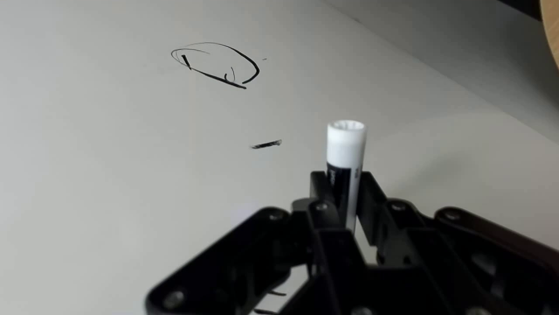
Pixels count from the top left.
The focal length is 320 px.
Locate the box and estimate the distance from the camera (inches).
Not found
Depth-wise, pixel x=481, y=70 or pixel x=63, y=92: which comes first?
Pixel x=63, y=92
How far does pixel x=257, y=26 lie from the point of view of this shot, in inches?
18.0 inches
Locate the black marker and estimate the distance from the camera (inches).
x=346, y=145, 5.7 inches
